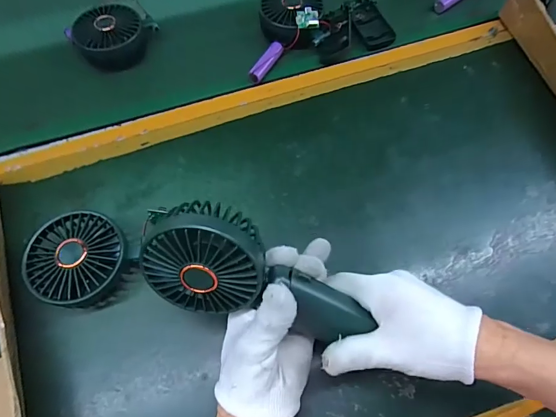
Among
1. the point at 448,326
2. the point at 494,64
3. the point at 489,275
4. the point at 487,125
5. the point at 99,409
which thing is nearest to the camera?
the point at 448,326

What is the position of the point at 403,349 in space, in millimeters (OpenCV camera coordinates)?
(89, 100, 267)

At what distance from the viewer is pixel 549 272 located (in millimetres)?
385

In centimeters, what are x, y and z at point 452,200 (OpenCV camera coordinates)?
(19.6, -0.9, 42.0)

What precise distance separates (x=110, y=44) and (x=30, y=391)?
1.289 ft

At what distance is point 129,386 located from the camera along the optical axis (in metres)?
0.334

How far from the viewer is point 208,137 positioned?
17.64 inches

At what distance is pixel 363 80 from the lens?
0.486 metres

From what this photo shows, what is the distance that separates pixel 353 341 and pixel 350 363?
16 mm

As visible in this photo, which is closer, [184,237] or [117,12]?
[184,237]

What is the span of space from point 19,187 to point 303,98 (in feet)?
1.128

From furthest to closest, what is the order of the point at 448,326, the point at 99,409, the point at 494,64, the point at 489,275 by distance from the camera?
the point at 494,64, the point at 489,275, the point at 99,409, the point at 448,326

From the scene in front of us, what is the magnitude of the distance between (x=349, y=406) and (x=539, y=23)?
507 millimetres

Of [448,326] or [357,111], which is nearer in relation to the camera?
[448,326]

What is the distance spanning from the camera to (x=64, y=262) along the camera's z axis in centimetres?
33.4

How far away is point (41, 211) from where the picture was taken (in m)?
0.399

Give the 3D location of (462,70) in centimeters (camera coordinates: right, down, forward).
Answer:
(24.6, -18.4, 50.1)

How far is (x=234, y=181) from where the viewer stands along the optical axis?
1.379 feet

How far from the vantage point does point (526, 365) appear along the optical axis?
24.5cm

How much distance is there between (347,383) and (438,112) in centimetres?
33.6

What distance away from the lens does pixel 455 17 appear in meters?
0.547

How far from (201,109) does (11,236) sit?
24.9cm

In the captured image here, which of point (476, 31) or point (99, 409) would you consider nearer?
point (99, 409)
